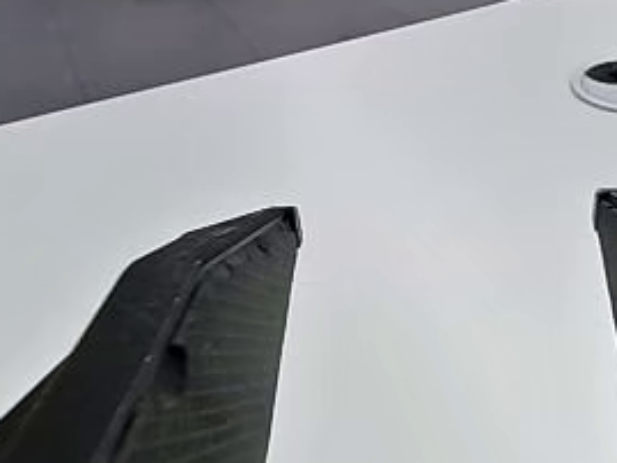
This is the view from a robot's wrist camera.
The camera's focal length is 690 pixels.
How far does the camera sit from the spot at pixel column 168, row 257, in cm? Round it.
8
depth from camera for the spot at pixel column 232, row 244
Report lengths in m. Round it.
0.08
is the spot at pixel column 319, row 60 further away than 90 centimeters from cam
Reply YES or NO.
NO
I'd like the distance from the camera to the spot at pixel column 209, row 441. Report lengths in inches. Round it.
3
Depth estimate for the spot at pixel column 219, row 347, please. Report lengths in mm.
76
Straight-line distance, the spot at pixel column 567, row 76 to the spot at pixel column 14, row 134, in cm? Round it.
31
